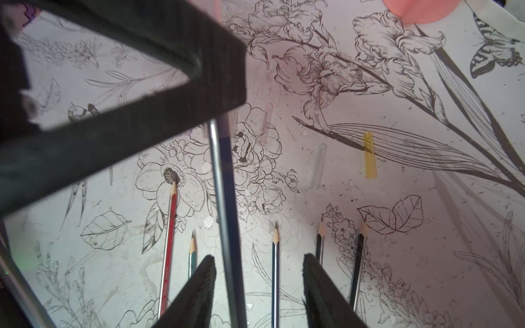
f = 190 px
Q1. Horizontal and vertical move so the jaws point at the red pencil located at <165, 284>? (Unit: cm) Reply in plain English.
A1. Getting the TCP in line with the red pencil located at <165, 284> takes 9.8cm to the left and 10.6cm down.

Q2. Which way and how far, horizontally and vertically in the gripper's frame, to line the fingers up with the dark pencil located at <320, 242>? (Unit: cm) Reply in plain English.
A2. To center the dark pencil located at <320, 242> on the tool axis, the gripper moves 6.2cm to the right and 6.5cm down.

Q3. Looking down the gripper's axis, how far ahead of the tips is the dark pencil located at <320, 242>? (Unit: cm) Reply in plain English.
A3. The fingertips would draw level with the dark pencil located at <320, 242> after a forward move of 7.2cm.

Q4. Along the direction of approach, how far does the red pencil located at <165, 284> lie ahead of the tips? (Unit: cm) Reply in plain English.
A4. The axial distance from the jaws to the red pencil located at <165, 284> is 5.6cm.

